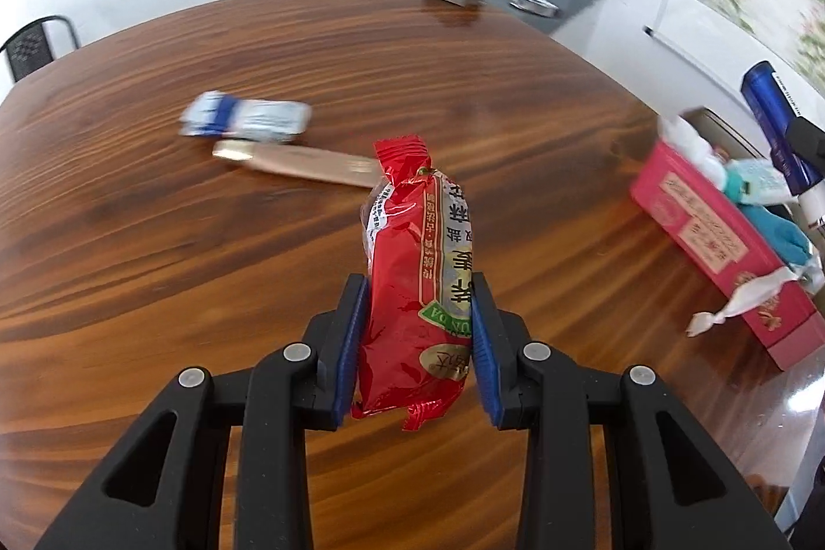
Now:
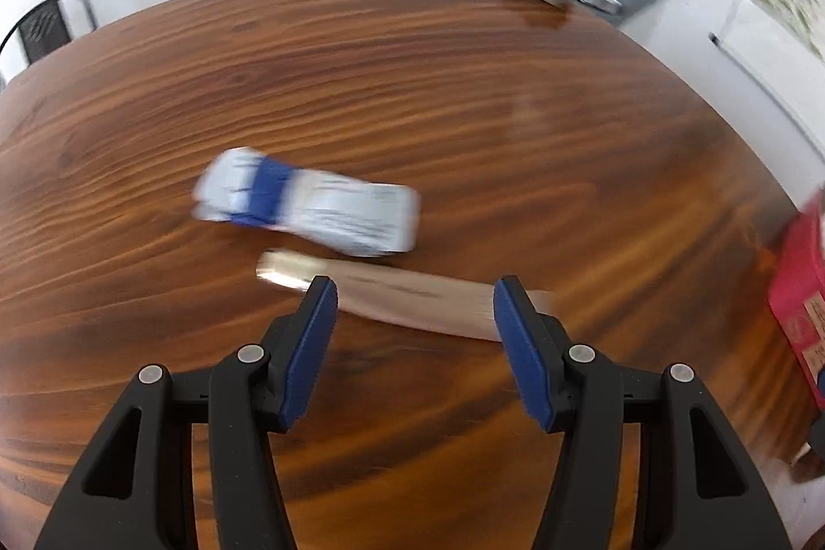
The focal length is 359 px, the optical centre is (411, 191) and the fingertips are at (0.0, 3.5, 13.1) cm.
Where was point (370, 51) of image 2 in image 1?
[308, 44]
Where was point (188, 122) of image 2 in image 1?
[178, 92]
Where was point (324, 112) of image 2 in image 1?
[270, 80]
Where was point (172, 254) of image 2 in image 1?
[166, 158]
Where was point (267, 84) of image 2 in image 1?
[233, 68]
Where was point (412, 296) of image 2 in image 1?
[303, 156]
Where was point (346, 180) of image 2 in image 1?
[270, 101]
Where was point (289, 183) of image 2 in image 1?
[236, 104]
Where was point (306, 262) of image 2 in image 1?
[245, 143]
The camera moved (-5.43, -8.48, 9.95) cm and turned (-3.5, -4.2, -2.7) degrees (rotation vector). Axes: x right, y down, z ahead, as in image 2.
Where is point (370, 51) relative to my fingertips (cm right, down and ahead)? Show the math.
Same point in image 1: (308, 44)
Lens distortion: too large to triangulate
Depth: about 28.9 cm
Right of the camera: about -3.5 cm
Down from the camera: about -12.0 cm
Offset = (right, down, depth) - fingertips = (-3.5, -12.0, 28.9) - (0.0, 3.5, 13.1) = (-3.5, -15.5, 15.8) cm
Would closing now pinch that exact spot? no
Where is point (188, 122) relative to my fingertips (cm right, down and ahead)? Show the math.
Same point in image 1: (178, 92)
Lens distortion: too large to triangulate
Depth: about 22.0 cm
Right of the camera: about -16.1 cm
Down from the camera: about -5.0 cm
Offset = (right, down, depth) - fingertips = (-16.1, -5.0, 22.0) - (0.0, 3.5, 13.1) = (-16.1, -8.5, 8.9) cm
Would closing now pinch that exact spot? no
